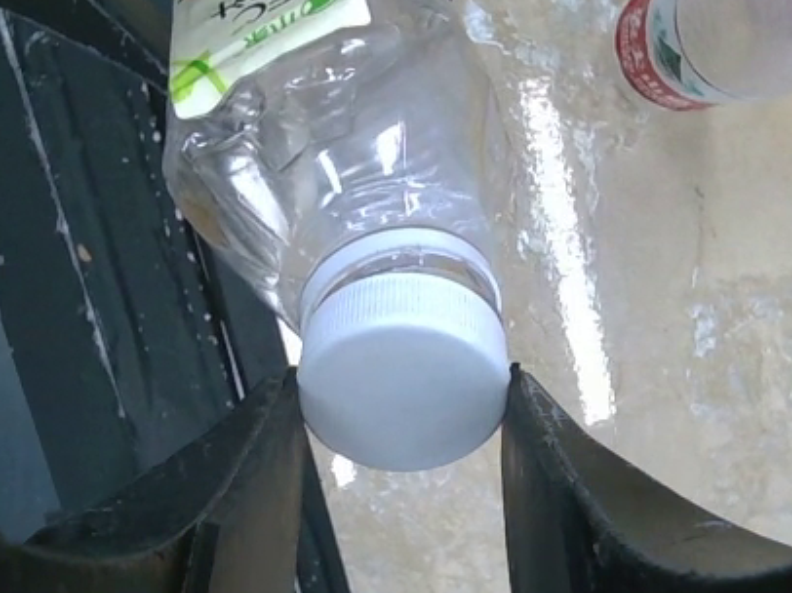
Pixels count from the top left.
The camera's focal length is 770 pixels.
In the frame, which way do you look from the round white cap at <400, 373> to find the slim red-labelled bottle at <748, 6>: down or up?
=> Up.
Which side of the slim red-labelled bottle at <748, 6> is the round white cap at <400, 373> on in the image, left or right?
=> Left.
Fingers open to 7cm. Is the round white cap at <400, 373> narrow enough for them? True or false?
=> True.
i need to know: does the round white cap at <400, 373> go farther from the camera or closer to the camera when it's moved to the slim red-labelled bottle at <748, 6>?
=> Farther.
